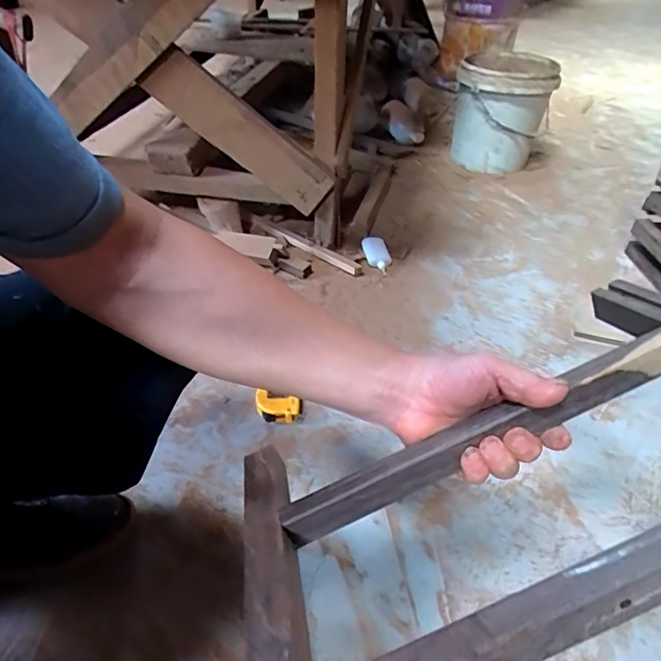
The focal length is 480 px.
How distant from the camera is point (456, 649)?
229mm

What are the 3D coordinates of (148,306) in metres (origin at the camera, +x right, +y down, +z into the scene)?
(-0.124, -0.016, 0.323)

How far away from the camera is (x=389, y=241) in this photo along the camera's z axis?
3.610ft

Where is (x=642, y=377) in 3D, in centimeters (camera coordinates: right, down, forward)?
(23.7, 3.6, 36.2)

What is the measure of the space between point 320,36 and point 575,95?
192.6 centimetres

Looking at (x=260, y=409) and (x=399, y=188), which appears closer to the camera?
(x=260, y=409)

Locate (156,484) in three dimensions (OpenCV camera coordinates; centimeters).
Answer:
(-23.1, 20.5, 63.1)

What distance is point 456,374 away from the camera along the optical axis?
349 millimetres

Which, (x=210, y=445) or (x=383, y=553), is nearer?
(x=383, y=553)

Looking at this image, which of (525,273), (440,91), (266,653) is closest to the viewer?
(266,653)

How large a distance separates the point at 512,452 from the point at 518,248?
839 mm

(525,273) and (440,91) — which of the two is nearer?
(525,273)

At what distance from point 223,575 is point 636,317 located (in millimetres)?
495

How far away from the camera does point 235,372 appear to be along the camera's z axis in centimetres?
35.0

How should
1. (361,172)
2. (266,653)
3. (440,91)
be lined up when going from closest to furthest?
(266,653)
(361,172)
(440,91)

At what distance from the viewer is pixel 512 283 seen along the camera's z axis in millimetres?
979

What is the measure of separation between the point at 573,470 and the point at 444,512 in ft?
0.668

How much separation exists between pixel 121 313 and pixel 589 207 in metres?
1.308

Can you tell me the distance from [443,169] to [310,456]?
3.324 feet

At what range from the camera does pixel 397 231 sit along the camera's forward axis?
3.687 feet

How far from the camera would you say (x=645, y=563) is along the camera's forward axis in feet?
0.753

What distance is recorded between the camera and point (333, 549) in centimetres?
57.0

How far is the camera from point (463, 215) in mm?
1177
